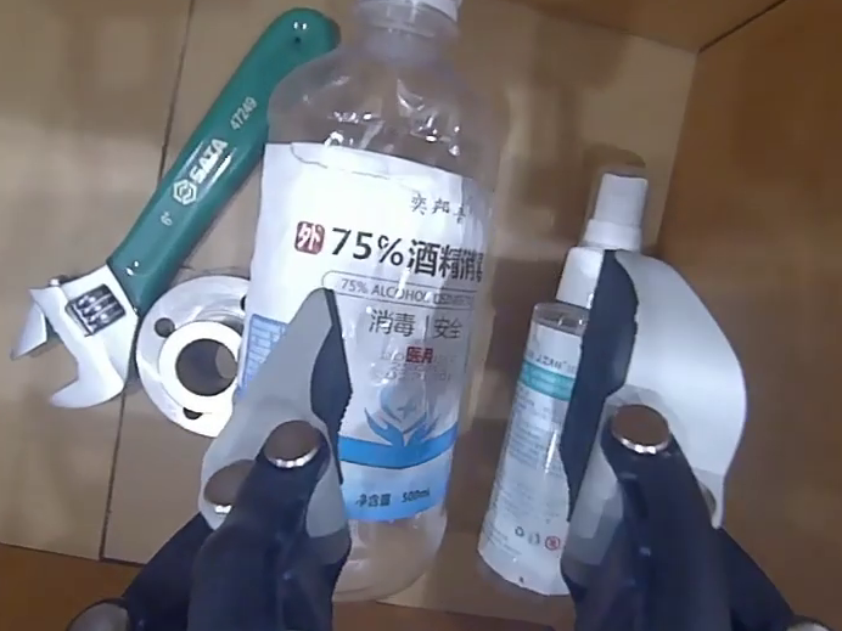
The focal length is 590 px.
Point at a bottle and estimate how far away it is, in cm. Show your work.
Pixel: (522, 531)
Edge pixels: (518, 585), (607, 173)
Span in the image = √((607 - 518)² + (585 - 173)²) = 422 px
Physical span ≈ 13.3 cm
Depth = focal length · physical span / span in the image = 590 · 13.3 / 422 = 18.6 cm
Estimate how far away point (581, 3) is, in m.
0.187
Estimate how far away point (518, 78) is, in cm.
20.2
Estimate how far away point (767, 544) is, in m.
0.125
